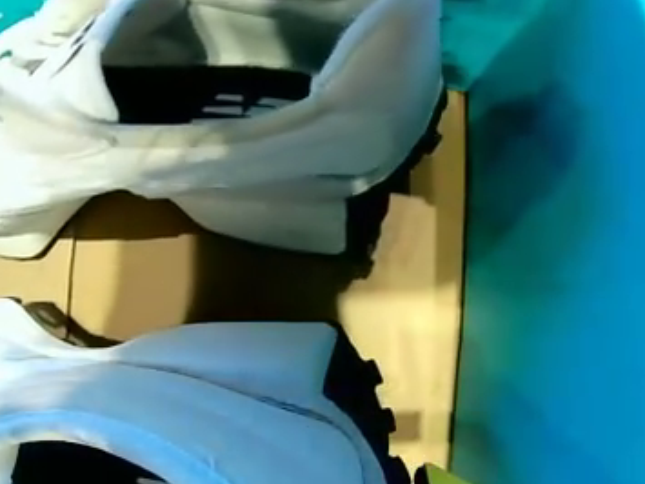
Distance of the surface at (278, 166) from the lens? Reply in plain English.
The surface at (278, 166) sits about 117 millimetres away.
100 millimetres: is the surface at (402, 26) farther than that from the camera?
No
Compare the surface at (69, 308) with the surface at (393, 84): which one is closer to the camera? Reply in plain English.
The surface at (393, 84), by the look of it.
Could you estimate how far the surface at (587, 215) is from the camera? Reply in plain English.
99 millimetres.
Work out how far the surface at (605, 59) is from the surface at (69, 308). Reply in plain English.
That's roughly 257 millimetres.
